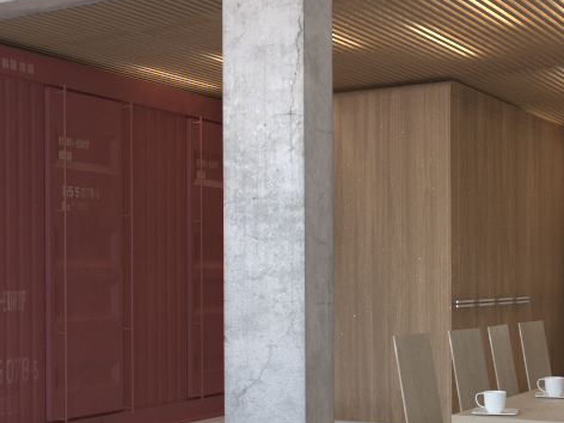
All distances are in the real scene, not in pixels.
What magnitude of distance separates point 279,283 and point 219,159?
468cm

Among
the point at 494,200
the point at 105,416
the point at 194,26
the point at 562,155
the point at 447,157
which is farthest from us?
the point at 562,155

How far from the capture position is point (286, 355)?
18.6 ft

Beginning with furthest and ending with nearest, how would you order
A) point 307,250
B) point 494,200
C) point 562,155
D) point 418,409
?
point 562,155
point 494,200
point 307,250
point 418,409

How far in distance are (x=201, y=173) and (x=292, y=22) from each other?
13.7 ft

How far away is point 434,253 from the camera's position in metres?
9.46

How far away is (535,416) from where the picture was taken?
4241mm

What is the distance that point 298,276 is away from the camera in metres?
5.66

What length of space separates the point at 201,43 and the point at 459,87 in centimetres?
271

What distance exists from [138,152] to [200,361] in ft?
6.91

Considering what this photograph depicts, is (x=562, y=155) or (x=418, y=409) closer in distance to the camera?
(x=418, y=409)

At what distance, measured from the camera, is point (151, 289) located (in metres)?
9.30

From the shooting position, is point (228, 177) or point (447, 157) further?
point (447, 157)

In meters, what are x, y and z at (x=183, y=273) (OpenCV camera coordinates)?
(-0.92, 0.58, 9.73)

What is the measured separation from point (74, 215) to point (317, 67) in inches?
129

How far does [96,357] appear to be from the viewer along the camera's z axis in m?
8.56

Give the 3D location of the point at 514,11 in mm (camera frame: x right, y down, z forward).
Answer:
(1593, -1366, 7318)

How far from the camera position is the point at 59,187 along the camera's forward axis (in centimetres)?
828

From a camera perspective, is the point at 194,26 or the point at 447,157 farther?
the point at 447,157

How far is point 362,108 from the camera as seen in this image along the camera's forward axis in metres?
9.90

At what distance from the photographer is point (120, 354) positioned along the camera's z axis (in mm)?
8827

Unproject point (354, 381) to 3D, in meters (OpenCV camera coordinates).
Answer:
(0.68, 1.61, 9.79)

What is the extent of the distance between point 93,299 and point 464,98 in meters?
3.88
